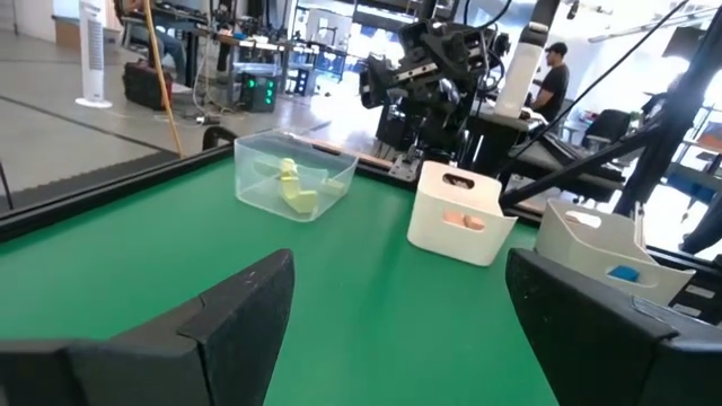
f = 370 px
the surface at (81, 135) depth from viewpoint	2.674 meters.
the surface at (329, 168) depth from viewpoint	0.651 meters.
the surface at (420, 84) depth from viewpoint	0.512 meters.
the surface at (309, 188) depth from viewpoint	0.484 meters.
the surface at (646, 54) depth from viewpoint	4.448 meters.
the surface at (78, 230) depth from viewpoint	0.379 meters.
